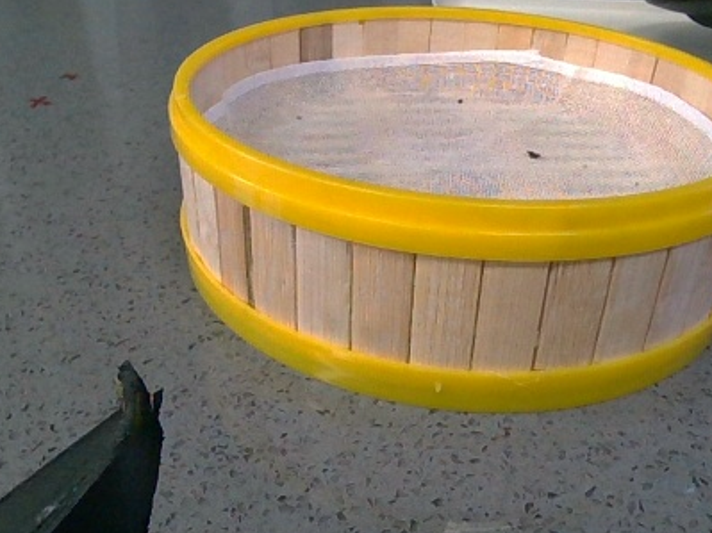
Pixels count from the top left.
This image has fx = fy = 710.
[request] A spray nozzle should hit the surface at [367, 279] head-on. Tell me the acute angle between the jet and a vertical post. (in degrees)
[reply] approximately 89°
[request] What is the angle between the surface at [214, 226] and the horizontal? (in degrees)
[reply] approximately 90°
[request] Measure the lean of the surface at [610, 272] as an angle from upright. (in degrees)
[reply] approximately 2°
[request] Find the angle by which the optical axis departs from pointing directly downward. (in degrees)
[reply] approximately 58°
